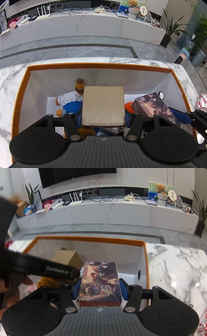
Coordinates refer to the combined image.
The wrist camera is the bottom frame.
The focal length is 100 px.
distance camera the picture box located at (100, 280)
0.125 metres.
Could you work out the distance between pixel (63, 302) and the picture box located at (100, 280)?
0.067 metres.
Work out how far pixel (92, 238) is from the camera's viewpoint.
0.214 metres.
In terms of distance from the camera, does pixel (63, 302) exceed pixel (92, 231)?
No.
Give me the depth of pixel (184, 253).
0.308 metres.
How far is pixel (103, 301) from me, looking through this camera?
0.102 metres.
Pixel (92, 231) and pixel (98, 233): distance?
0.089 metres.
